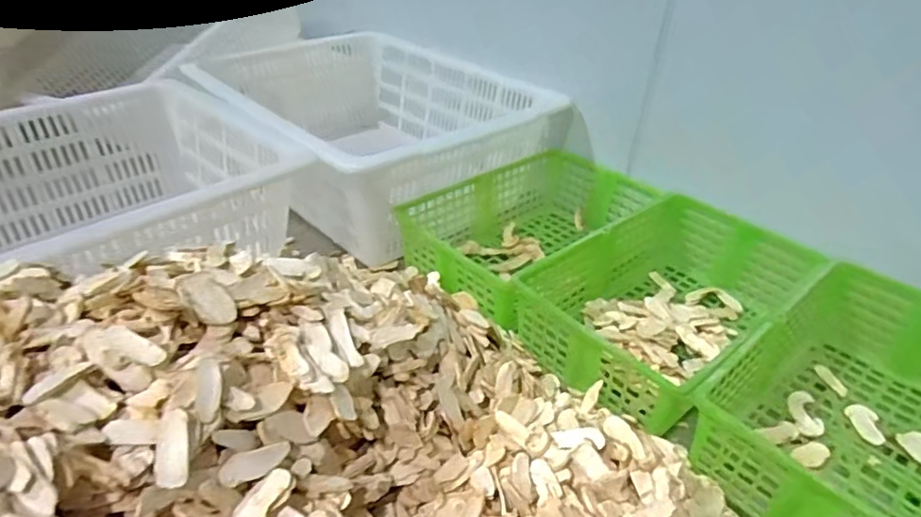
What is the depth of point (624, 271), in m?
0.63
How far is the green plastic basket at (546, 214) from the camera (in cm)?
81.6
